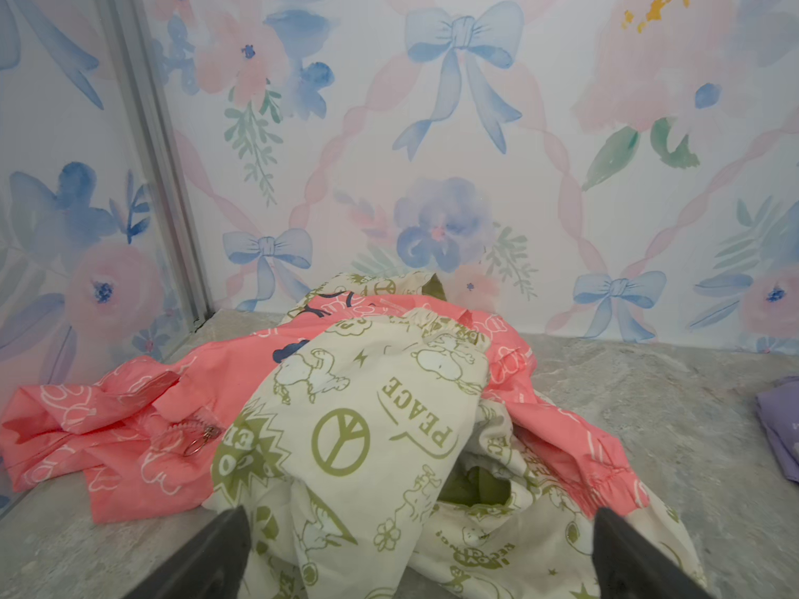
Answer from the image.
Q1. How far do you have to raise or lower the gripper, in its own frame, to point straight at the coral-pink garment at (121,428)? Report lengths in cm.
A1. Shift 16.2 cm down.

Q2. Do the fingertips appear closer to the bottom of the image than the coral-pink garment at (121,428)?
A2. Yes.

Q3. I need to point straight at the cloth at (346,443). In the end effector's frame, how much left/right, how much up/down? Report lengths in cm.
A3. The gripper should go 3.6 cm left and 4.9 cm down.

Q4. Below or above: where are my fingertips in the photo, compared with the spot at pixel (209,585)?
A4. The fingertips appear above the spot at pixel (209,585) in the photo.

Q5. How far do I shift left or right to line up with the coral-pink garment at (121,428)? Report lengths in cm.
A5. Something like 29.6 cm left.

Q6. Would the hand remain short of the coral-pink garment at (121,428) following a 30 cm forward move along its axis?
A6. no

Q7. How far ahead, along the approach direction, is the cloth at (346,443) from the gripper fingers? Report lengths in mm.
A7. 78 mm forward.

